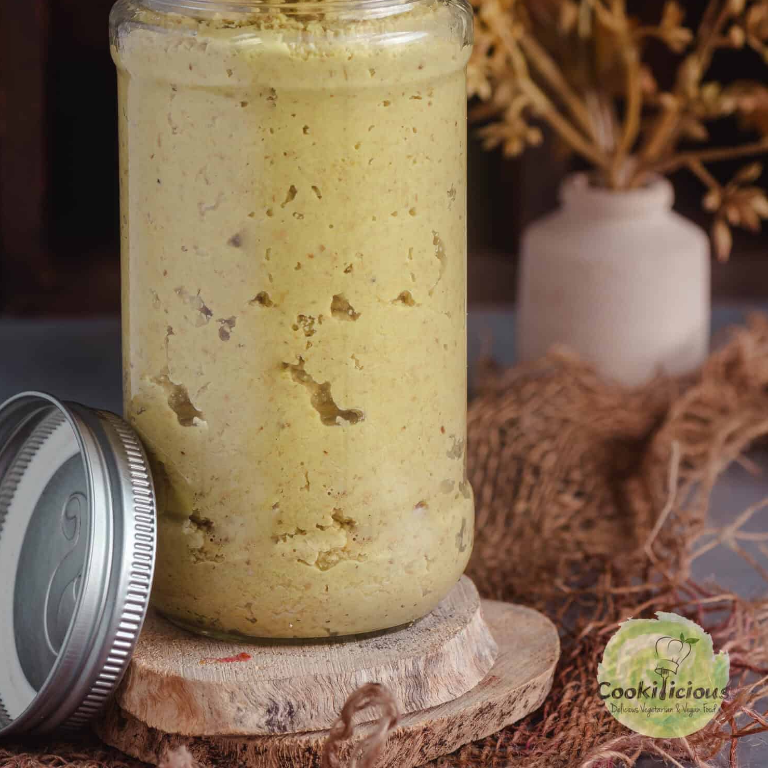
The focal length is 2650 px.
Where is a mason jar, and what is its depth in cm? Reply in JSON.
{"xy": [298, 272], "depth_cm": 56.6}
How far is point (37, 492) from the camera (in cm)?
60.8
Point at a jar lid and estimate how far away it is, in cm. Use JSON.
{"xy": [40, 567], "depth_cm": 59.9}
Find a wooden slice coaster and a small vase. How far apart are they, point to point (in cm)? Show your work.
Wooden slice coaster: pixel (303, 674), depth ≈ 57.4 cm
Small vase: pixel (614, 282), depth ≈ 78.1 cm
Difference in the image plane ≈ 11.4 cm
Depth difference = 78.1 − 57.4 = 20.7 cm
Distance = √(difference in the image plane² + depth difference²) = √(11.4² + 20.7²) = 23.6 cm
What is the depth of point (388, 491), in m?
0.58
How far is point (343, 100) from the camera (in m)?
0.56
